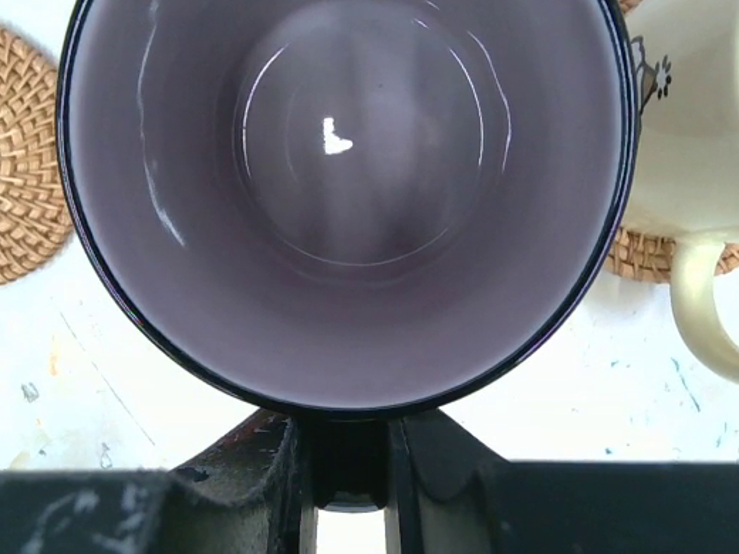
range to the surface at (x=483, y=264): 109 millimetres
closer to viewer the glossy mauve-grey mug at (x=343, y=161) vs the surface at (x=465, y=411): the glossy mauve-grey mug at (x=343, y=161)
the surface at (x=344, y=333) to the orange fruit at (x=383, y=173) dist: not in this picture
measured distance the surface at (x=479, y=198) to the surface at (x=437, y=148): 15 millimetres
